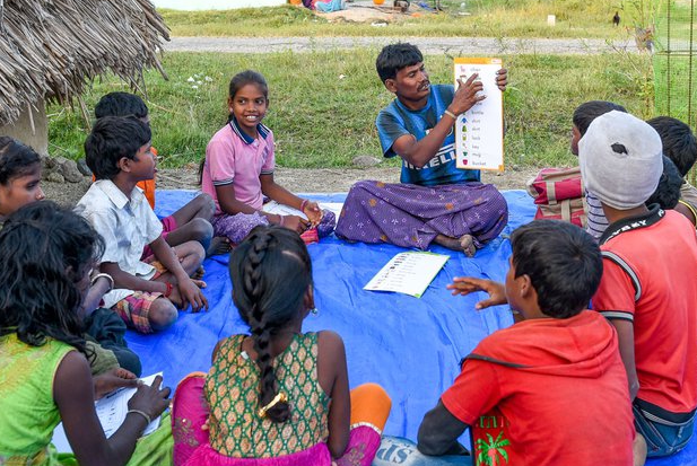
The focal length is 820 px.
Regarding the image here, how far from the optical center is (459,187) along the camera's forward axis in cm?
456

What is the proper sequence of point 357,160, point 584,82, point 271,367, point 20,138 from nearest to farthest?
point 271,367
point 20,138
point 357,160
point 584,82

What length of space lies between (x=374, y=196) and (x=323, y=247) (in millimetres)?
404

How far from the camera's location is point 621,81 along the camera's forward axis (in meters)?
8.33

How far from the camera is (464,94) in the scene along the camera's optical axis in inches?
165

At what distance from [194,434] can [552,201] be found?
2.58m

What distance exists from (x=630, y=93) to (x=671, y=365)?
6.23 meters

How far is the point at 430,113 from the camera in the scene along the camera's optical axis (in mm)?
4575

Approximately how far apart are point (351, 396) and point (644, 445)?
0.89 m

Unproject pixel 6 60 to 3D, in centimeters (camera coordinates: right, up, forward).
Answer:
(-179, 91, 431)

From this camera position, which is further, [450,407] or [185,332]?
[185,332]

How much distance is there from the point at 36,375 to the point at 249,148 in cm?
266

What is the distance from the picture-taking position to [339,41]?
12.7 metres

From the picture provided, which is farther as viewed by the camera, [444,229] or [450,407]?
[444,229]

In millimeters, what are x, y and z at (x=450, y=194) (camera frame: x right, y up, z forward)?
(564, 213, 4504)

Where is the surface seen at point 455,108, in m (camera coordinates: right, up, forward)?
(0.56, 0.65, 4.21)

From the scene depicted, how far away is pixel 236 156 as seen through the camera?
451 centimetres

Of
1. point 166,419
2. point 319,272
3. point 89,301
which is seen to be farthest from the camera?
point 319,272

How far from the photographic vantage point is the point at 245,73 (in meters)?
4.43

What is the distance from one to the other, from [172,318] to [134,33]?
2895 millimetres

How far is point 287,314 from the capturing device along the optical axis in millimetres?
1962

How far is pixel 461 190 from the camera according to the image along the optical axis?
4.52m

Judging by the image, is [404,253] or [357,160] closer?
[404,253]
